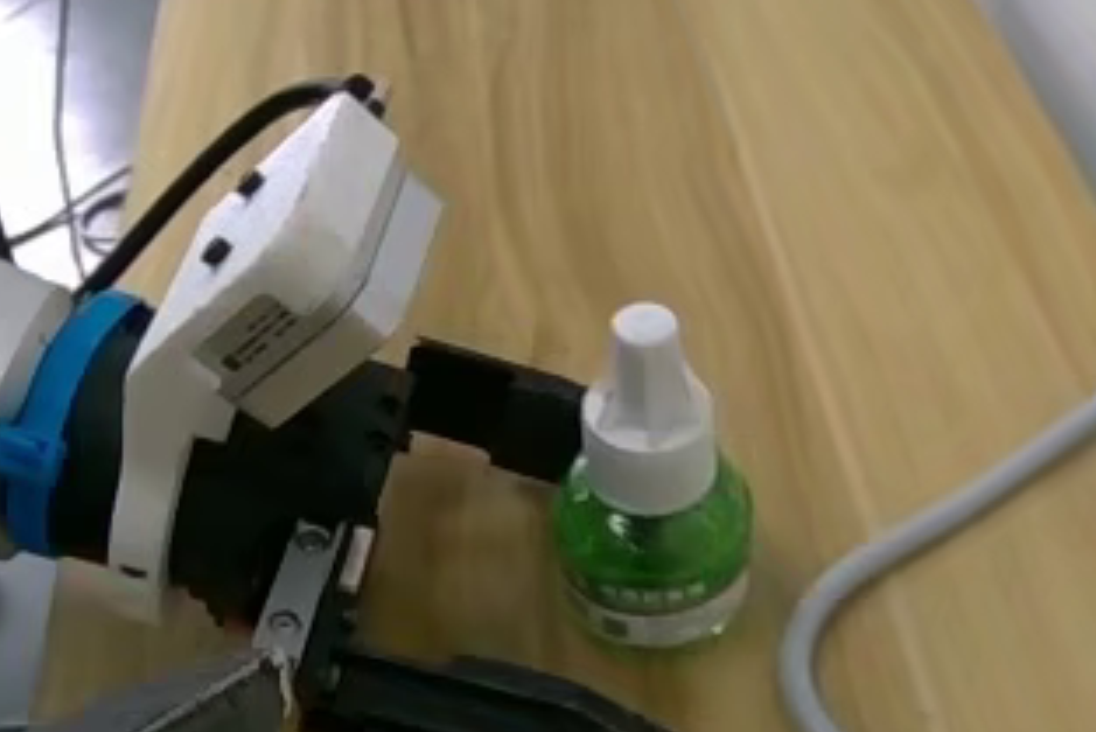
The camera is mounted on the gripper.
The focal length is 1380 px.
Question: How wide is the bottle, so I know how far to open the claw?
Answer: Looks like 1.5 inches.

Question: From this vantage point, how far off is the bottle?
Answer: That's 11.4 inches.

